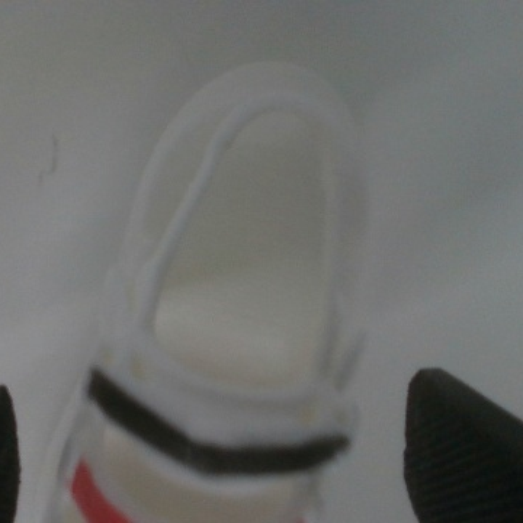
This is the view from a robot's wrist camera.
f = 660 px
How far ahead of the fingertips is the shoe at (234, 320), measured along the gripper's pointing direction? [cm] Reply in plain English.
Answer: Only counting the approach direction, the shoe at (234, 320) is forward of the fingertip plane by 3.0 centimeters.
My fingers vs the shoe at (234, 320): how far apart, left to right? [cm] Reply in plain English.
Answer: To line the gripper up with the shoe at (234, 320), it needs to move 0.5 centimeters to the right.
